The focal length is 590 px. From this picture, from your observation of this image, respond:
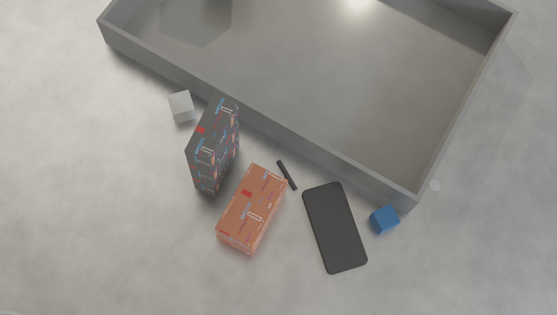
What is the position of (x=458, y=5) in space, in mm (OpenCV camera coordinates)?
(328, -277, 1076)

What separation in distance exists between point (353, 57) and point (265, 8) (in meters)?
0.187

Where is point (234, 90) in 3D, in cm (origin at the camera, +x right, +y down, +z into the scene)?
(-7.7, -11.6, 102.4)

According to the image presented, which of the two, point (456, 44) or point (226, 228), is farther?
point (456, 44)

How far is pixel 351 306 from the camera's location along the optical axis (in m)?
0.912

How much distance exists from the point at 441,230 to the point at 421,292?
107 millimetres

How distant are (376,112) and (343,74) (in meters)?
0.091

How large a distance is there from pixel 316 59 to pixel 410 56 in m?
0.172

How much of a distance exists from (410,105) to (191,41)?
0.404 metres

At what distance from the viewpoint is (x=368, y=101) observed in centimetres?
103.0

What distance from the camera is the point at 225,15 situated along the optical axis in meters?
1.074

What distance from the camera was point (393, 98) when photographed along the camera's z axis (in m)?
1.034

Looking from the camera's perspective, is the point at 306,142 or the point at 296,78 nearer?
the point at 306,142

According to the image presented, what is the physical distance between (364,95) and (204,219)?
0.351 metres

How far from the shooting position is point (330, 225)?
37.22 inches

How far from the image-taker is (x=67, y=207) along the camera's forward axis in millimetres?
943

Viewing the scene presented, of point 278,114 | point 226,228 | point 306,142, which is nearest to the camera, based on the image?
point 226,228

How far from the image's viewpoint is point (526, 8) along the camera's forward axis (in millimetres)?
1115

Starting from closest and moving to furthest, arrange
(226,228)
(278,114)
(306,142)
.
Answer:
(226,228), (306,142), (278,114)

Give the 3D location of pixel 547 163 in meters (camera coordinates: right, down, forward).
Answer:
(0.460, 0.010, 1.010)

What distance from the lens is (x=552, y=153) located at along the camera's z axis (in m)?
1.017

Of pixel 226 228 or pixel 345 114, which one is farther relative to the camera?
pixel 345 114

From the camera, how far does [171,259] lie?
923 mm
